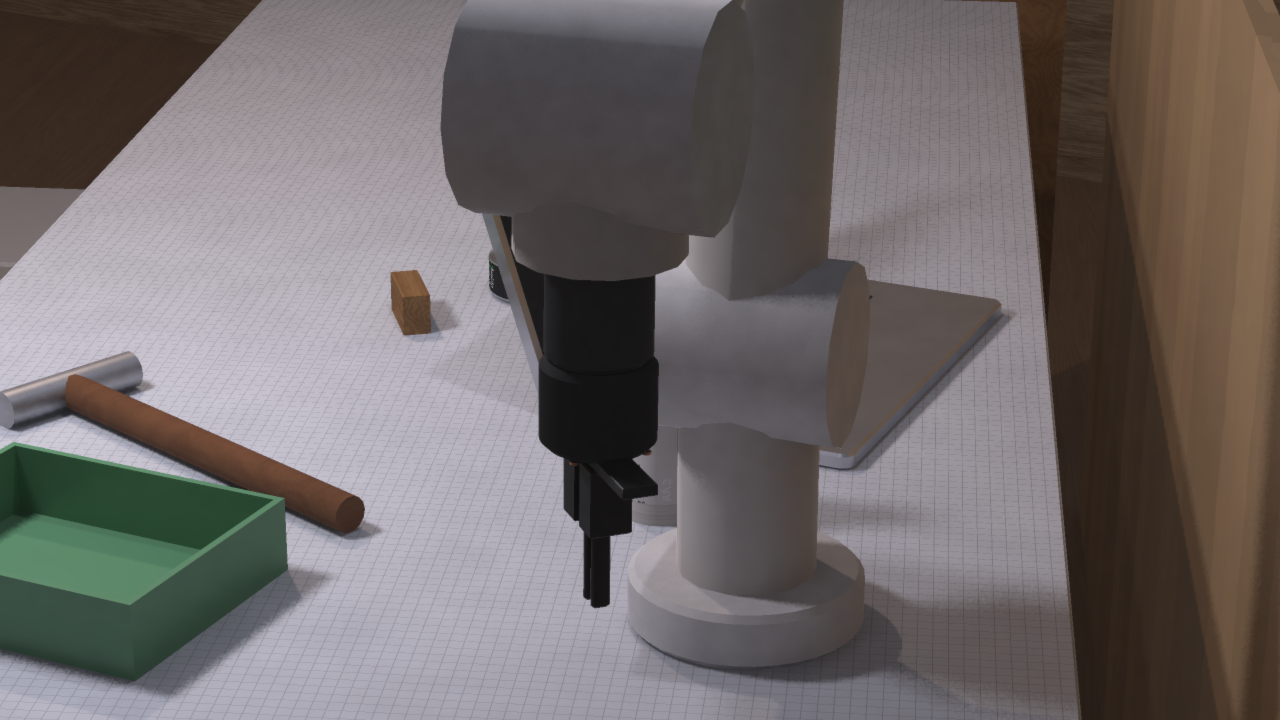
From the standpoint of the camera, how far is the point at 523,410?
1.997m

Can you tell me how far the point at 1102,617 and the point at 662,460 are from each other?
122.0 centimetres

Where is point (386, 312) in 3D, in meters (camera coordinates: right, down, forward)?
(-0.197, -0.037, 2.183)

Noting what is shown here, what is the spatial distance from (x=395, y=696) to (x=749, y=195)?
13.73 inches

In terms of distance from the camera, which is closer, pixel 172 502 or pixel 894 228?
pixel 172 502

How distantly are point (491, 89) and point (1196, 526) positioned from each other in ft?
3.044

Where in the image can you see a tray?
[121, 556]

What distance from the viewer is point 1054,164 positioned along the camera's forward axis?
338.6cm

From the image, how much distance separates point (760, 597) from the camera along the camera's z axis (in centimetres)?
164.0

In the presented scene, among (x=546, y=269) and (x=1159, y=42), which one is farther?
(x=1159, y=42)

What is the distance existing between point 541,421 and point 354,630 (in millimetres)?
378

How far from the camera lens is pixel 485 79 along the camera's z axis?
4.121ft

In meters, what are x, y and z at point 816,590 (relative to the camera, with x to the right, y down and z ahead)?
(0.104, 0.135, 1.648)

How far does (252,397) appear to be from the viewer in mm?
2019

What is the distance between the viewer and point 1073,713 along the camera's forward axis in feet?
5.191

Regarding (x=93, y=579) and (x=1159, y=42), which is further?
(x=1159, y=42)

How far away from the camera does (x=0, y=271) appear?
3.134 meters

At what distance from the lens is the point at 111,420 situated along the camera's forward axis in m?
1.946
